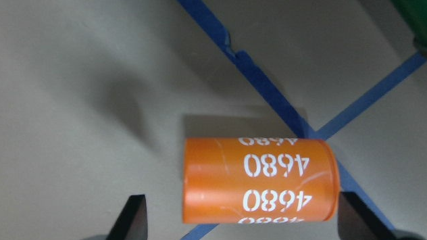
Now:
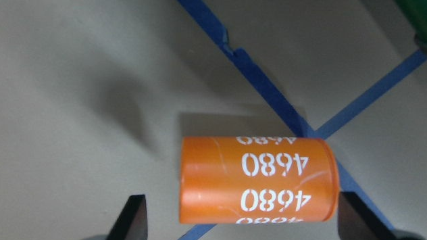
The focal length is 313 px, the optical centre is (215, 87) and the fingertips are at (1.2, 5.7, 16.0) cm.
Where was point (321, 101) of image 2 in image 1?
[322, 102]
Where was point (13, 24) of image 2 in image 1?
[20, 27]
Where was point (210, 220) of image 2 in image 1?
[212, 220]
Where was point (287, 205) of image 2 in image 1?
[288, 205]
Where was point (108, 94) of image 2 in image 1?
[112, 95]
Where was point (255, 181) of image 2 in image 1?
[257, 181]
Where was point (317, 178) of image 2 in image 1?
[318, 179]
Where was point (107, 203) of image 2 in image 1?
[110, 203]
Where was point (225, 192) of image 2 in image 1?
[227, 192]
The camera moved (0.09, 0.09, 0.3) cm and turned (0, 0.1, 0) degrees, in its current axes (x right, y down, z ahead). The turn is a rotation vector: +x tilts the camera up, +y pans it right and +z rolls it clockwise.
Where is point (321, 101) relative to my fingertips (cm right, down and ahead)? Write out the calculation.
Same point in image 1: (322, 102)
Lens distortion: small
Corrected for the turn = (322, 102) rotated by (0, -0.1, 0) degrees = (321, 102)
Shift in y = 102 - 101 = 1 px, too small to triangulate
Depth: about 19.3 cm
Right of the camera = (x - centre x) * depth / focal length = (321 - 215) * 19.3 / 313 = 6.5 cm
Down from the camera = (y - centre y) * depth / focal length = (101 - 87) * 19.3 / 313 = 0.9 cm
From the fingertips = (right, down, depth) - fingertips = (6.5, 0.9, 19.3) - (1.2, 5.7, 16.0) = (5.3, -4.8, 3.3) cm
Would the fingertips close on that exact spot? no
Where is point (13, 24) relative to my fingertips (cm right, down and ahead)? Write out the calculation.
Same point in image 1: (20, 27)
Lens distortion: small
Corrected for the turn = (20, 27) rotated by (0, -0.1, 0) degrees = (19, 27)
Shift in x = 19 - 13 = 6 px, too small to triangulate
Depth: about 16.3 cm
Right of the camera = (x - centre x) * depth / focal length = (13 - 215) * 16.3 / 313 = -10.5 cm
Down from the camera = (y - centre y) * depth / focal length = (24 - 87) * 16.3 / 313 = -3.3 cm
From the fingertips = (right, down, depth) - fingertips = (-10.5, -3.3, 16.3) - (1.2, 5.7, 16.0) = (-11.7, -9.0, 0.3) cm
Would the fingertips close on that exact spot? no
